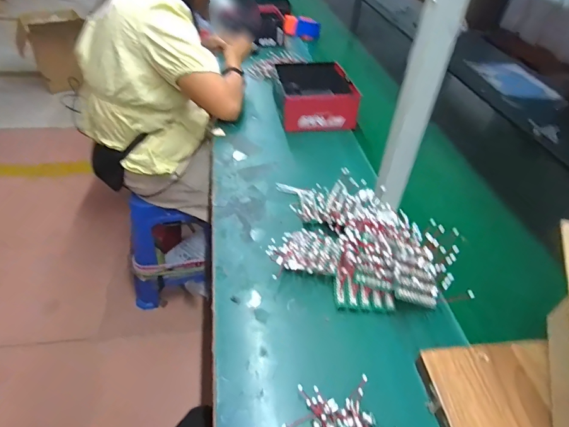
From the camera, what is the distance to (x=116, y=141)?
1.054m

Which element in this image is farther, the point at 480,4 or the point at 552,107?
the point at 480,4

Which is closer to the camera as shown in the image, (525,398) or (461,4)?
(525,398)

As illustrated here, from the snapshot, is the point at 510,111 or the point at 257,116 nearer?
the point at 257,116

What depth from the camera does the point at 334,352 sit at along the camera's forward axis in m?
0.506

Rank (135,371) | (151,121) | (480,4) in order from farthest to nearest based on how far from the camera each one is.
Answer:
(480,4) → (135,371) → (151,121)

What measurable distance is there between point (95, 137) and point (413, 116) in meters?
0.908

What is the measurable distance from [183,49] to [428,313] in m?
0.787

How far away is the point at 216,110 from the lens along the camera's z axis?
92.8 cm

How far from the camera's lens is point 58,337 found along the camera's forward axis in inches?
55.39

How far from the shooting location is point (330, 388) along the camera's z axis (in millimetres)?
462

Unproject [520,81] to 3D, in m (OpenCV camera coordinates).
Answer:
(0.753, -0.423, 1.219)

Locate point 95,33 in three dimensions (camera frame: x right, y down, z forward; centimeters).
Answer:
(-46.6, -44.4, 94.8)

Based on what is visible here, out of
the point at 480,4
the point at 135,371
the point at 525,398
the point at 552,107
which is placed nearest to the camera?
the point at 525,398

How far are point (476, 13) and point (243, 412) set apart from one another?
253.8 centimetres

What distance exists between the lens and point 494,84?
1274 millimetres

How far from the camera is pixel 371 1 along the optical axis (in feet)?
8.211

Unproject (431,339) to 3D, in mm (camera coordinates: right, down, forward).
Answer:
(204, 174, 522)

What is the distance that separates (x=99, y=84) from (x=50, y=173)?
3.442 ft

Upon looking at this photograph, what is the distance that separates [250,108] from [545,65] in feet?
4.497

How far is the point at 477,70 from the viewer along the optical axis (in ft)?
4.365

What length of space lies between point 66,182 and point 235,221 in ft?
4.849

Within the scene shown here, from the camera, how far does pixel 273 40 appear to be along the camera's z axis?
1412 millimetres
